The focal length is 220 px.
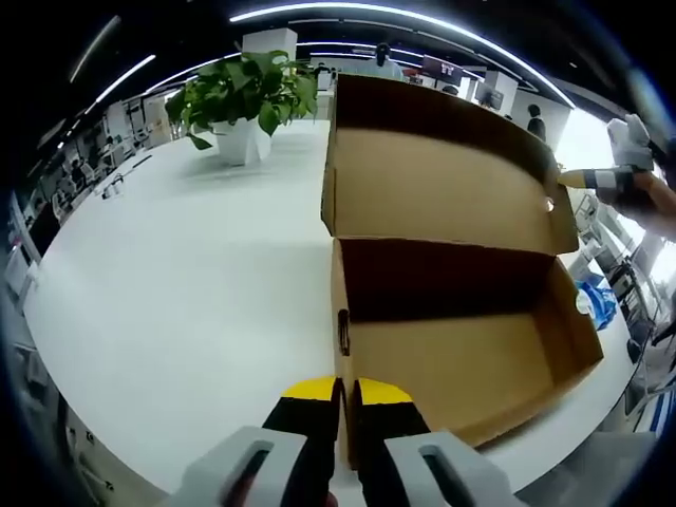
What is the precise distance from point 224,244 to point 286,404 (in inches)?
10.61

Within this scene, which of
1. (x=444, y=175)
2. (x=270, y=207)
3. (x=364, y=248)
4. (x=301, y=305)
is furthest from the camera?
(x=270, y=207)

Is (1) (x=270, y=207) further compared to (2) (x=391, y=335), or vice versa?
(1) (x=270, y=207)

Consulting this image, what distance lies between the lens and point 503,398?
153 millimetres

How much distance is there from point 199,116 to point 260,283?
413 mm

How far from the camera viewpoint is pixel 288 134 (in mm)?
640

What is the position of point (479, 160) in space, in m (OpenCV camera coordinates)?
(0.149, -0.131, 0.197)

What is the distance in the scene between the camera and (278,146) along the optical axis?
1.801 ft

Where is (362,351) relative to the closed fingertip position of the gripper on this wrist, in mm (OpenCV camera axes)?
(15, 16, 62)

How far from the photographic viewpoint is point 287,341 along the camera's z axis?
0.203m

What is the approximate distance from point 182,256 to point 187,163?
1.544ft

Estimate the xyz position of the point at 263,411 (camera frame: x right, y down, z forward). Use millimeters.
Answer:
(-74, 118, 157)

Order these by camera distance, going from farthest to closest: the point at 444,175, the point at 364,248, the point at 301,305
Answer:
the point at 301,305, the point at 444,175, the point at 364,248

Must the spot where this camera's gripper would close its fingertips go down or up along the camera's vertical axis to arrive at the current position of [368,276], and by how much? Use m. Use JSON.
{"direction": "up", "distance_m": 0.049}

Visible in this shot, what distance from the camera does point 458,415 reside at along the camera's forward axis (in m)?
0.149

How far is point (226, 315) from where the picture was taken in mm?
212

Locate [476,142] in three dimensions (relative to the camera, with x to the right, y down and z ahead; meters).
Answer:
(0.150, -0.155, 0.194)

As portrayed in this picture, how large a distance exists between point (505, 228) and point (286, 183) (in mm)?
377

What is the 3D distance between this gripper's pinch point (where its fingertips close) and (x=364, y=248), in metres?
0.077

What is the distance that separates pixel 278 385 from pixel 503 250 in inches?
9.04

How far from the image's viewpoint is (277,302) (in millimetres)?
230

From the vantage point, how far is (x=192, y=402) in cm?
14.6

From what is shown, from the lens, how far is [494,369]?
177 mm

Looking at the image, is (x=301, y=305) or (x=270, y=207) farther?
(x=270, y=207)

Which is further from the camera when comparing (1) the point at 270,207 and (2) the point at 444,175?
(1) the point at 270,207

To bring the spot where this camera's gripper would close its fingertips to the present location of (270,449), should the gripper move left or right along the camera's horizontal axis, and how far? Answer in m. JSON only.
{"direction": "left", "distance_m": 0.022}

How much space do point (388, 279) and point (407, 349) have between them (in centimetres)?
6.8
